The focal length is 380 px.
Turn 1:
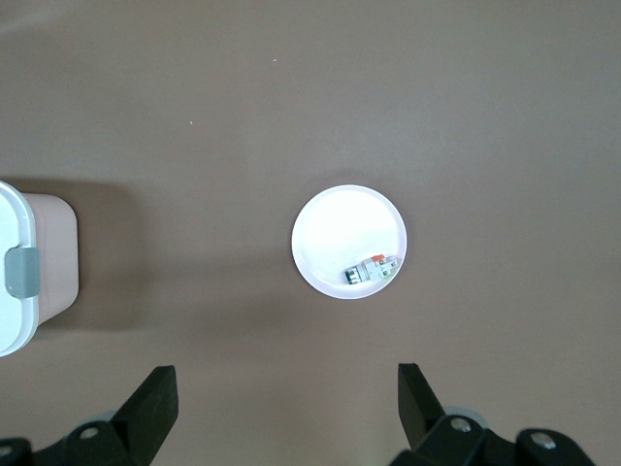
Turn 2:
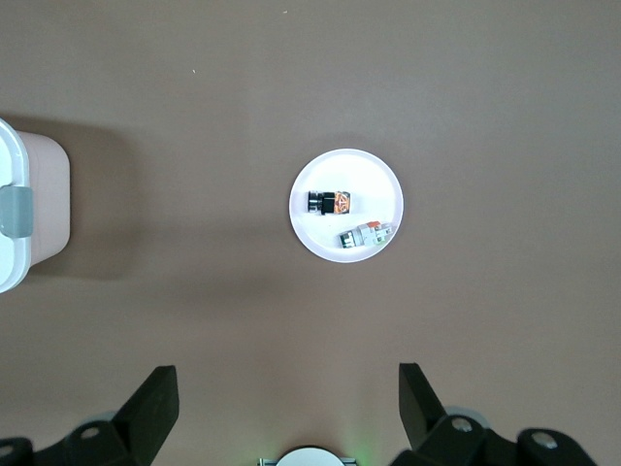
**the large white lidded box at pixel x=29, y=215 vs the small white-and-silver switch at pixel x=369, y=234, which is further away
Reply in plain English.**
Of the pair the large white lidded box at pixel x=29, y=215 and the small white-and-silver switch at pixel x=369, y=234, the one farther out is the small white-and-silver switch.

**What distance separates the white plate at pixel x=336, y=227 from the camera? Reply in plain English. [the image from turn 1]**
The photo places the white plate at pixel x=336, y=227 at a depth of 0.616 meters.

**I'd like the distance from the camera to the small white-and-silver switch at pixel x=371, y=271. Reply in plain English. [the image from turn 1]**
The estimated depth of the small white-and-silver switch at pixel x=371, y=271 from the camera is 0.592 meters.

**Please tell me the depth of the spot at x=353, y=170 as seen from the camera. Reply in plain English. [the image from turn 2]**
The range from the camera to the spot at x=353, y=170 is 0.610 meters.

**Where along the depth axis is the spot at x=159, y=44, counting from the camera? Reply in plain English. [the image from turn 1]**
From where the picture was taken, the spot at x=159, y=44 is about 0.597 meters away.

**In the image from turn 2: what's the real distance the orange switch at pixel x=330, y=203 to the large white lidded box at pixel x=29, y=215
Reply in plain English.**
Measured point to point, the orange switch at pixel x=330, y=203 and the large white lidded box at pixel x=29, y=215 are 0.410 meters apart.

